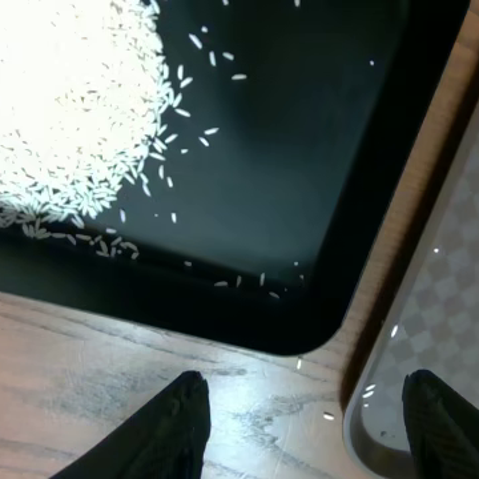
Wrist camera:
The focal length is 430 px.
Is the black tray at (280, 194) on the gripper's right or left side? Use a full sentence. For alignment with the black tray, the direction of travel is left.
Along the direction of approach, how far does the black tray lie ahead of the tips, in meters? Use a full sentence. The forward offset of the black tray from the gripper's fingertips along the gripper's pointing direction is 0.131 metres.
